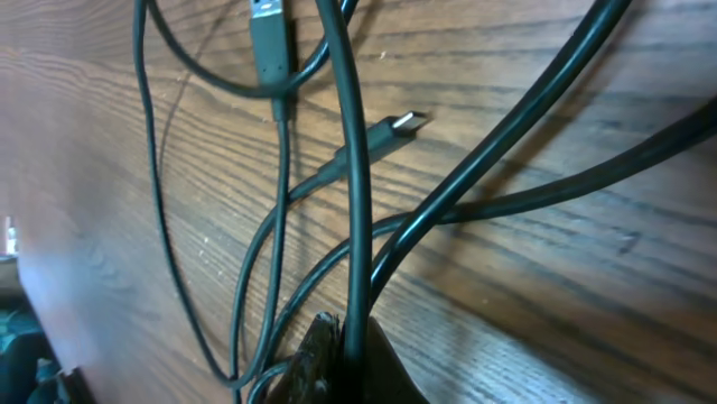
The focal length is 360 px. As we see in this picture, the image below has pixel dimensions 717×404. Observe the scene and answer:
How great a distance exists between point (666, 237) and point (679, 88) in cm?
2.9

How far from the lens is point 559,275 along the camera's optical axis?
0.282 feet

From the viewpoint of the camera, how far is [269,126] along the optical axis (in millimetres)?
150

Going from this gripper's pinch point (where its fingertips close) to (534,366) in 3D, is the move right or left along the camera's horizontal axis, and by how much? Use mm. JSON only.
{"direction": "right", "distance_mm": 46}

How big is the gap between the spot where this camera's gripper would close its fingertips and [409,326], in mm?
28

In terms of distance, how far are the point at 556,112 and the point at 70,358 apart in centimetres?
61.3

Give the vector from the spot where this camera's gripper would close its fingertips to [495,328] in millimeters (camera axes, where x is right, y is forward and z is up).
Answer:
(38, 3, 0)

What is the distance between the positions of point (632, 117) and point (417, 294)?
7.1 cm

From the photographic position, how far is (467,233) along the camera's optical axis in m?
0.100

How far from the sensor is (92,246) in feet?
1.127

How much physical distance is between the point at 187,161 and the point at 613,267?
0.638 ft

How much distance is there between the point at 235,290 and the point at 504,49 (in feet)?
0.516

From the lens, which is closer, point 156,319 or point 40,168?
point 156,319

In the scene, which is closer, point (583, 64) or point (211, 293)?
point (583, 64)

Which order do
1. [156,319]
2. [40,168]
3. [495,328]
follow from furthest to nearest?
[40,168]
[156,319]
[495,328]

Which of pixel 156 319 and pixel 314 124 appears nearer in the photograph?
pixel 314 124

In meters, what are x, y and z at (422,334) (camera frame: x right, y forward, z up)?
(0.021, 0.113, -0.042)

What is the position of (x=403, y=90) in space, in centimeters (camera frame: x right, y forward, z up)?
(1.4, 10.8, 3.2)

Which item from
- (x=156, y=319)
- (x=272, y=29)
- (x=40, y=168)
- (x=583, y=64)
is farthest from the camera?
(x=40, y=168)

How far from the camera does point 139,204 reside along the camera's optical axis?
0.253 meters

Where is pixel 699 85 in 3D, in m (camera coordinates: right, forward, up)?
(0.064, 0.067, 0.021)

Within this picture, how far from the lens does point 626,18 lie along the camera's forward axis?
0.073 meters

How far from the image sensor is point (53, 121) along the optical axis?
1.264ft

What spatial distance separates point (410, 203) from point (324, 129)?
0.141 feet

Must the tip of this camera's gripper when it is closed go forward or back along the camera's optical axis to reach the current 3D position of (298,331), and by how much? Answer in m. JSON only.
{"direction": "forward", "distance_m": 0.057}

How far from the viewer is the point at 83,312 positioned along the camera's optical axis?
1.305ft

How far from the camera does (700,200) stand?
0.069 m
